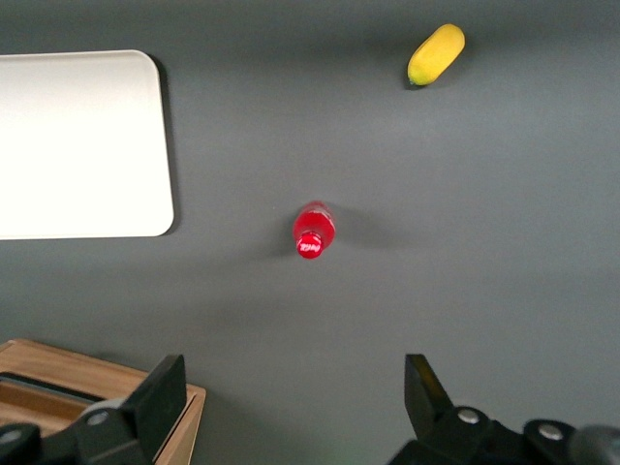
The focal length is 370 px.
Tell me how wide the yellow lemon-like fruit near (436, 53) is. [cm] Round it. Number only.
5
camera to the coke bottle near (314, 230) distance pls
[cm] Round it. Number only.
40
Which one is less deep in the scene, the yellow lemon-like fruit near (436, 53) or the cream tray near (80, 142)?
yellow lemon-like fruit
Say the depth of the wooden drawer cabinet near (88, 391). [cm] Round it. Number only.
55
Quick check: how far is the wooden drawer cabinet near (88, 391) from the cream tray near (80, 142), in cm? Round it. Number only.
37
